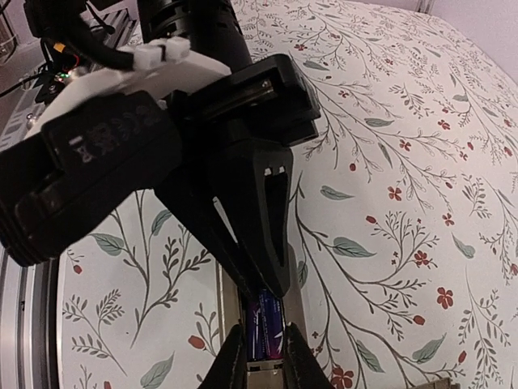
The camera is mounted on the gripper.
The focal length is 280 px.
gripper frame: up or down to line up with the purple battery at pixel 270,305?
Down
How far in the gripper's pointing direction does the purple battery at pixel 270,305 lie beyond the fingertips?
Approximately 0.034 m
